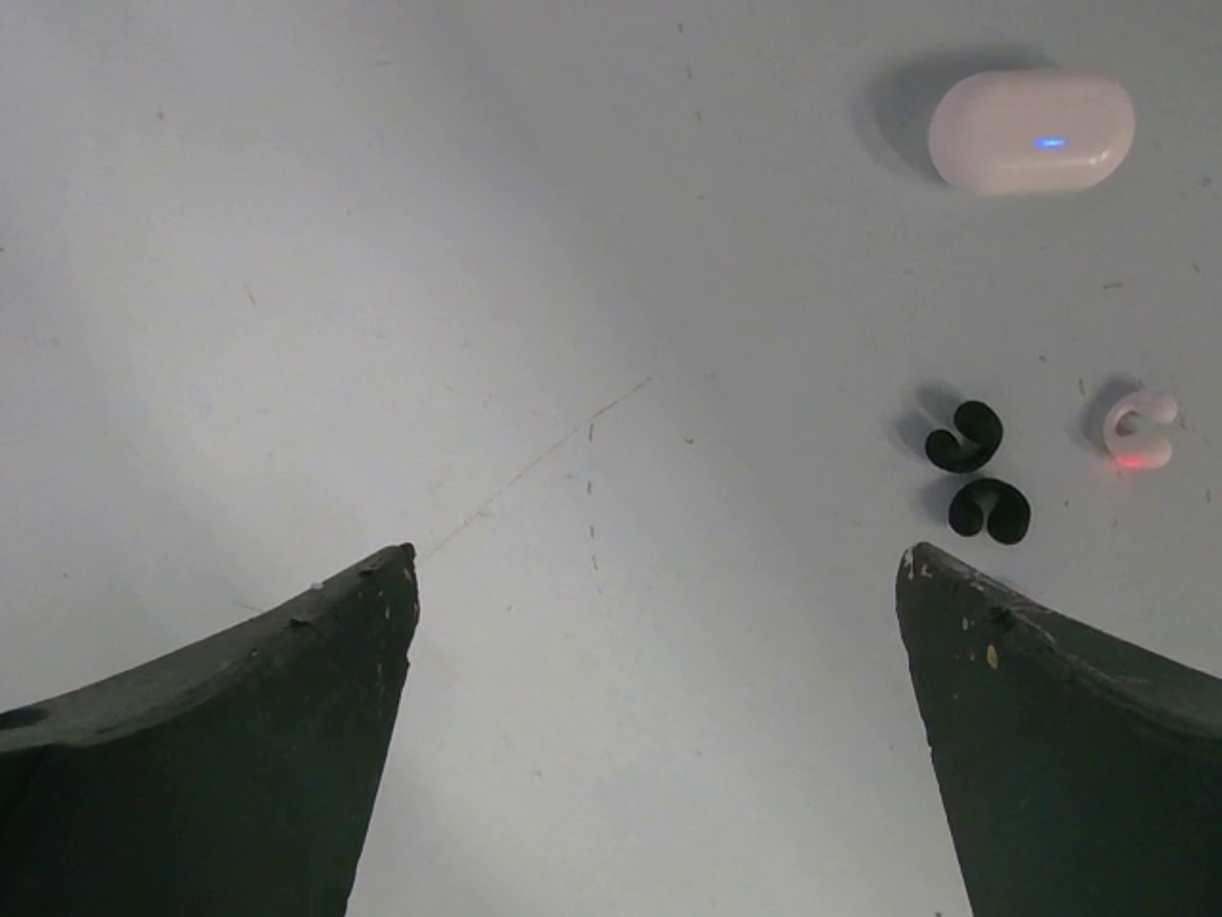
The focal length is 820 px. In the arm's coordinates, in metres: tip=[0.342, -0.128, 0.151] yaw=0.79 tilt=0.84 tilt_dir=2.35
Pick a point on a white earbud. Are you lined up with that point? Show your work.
White earbud: at (1137, 444)
Spot straight below the gripper: (653, 499)
Offset right in the image ≈ 0.170 m
Offset up in the image ≈ 0.019 m
Image right, in the arm's axes = (cos(yaw), sin(yaw)) = (cos(0.79), sin(0.79)) = (0.704, 0.710)
Image up, in the arm's axes = (-sin(yaw), cos(yaw)) = (-0.710, 0.704)
Move = offset right × image right + offset up × image up = 0.170 × (0.704, 0.710) + 0.019 × (-0.710, 0.704) = (0.106, 0.134) m
Target = tip + move = (0.342, -0.128) + (0.106, 0.134) = (0.448, 0.006) m
Distance to move = √(0.106² + 0.134²) = 0.171 m
Lined up (within 0.02 m)? 0.171 ≥ 0.02, so no
